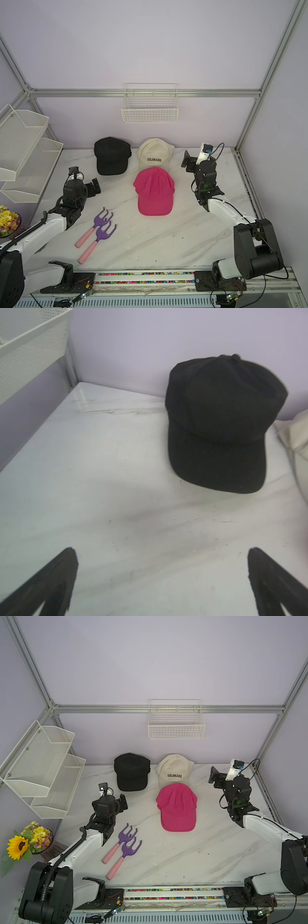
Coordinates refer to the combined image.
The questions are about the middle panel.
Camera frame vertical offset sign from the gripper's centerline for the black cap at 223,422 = up
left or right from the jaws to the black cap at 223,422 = right
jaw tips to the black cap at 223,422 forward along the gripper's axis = 20.7 centimetres
